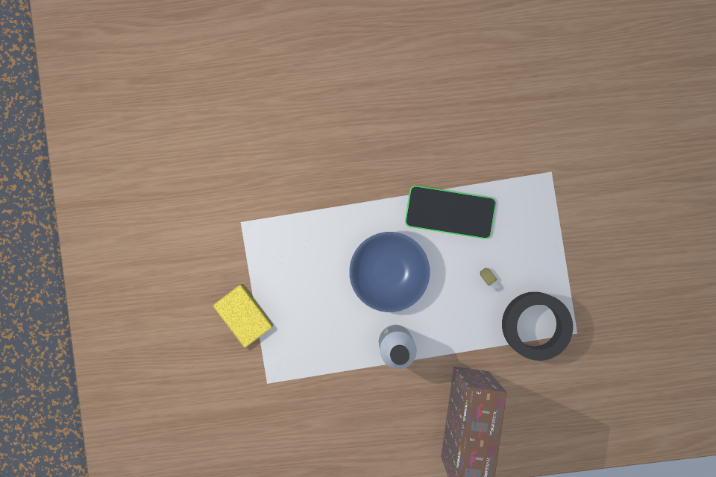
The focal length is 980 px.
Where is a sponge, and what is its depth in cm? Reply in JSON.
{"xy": [243, 315], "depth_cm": 166.0}
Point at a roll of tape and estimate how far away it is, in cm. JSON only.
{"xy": [556, 339], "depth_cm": 166.0}
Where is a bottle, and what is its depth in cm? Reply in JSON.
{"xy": [397, 346], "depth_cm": 152.0}
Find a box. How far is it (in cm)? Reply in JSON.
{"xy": [473, 424], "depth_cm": 148.9}
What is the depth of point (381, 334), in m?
1.674
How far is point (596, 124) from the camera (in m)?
1.694
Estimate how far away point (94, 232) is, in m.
1.697
